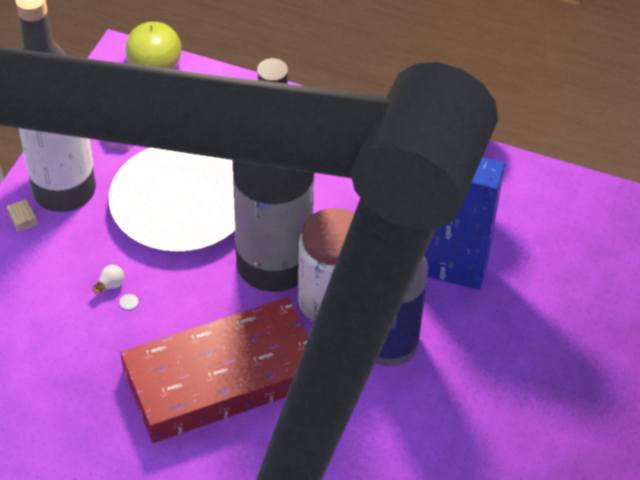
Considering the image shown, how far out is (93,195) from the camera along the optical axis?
69.39 inches

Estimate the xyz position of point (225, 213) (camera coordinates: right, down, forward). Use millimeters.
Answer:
(-111, -31, 1739)

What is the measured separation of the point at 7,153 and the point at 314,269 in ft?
5.324

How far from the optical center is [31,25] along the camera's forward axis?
154.3 centimetres

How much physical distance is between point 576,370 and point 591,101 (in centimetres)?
164.2

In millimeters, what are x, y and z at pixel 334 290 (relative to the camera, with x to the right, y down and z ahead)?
(9, 33, 968)

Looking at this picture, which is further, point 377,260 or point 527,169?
point 527,169

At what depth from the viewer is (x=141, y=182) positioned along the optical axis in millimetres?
1765

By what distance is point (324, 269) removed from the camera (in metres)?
1.565

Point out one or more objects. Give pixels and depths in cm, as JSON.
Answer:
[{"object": "plate", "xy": [174, 199], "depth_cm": 175.6}, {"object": "box", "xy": [215, 369], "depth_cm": 156.9}]

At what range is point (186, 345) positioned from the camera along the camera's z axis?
1587 mm

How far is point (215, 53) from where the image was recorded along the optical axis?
3242mm

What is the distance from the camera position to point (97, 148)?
1.810 metres

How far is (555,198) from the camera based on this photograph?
1773 mm

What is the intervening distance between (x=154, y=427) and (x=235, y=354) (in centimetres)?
11.9

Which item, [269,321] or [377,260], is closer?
[377,260]

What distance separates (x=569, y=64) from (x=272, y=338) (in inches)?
71.65

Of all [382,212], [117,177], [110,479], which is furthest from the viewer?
[117,177]
